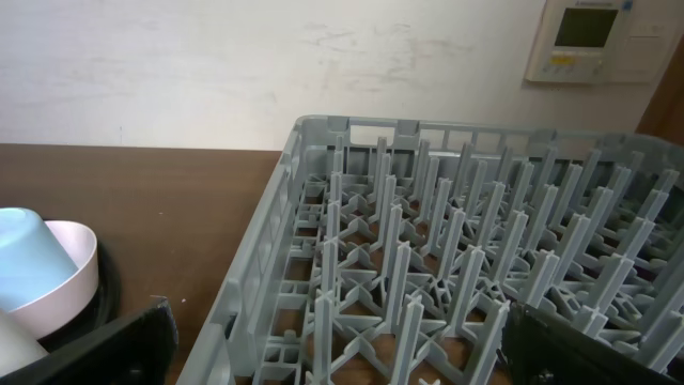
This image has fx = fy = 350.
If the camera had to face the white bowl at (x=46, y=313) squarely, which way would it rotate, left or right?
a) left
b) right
a
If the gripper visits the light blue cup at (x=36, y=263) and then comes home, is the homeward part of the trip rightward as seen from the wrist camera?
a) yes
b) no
a
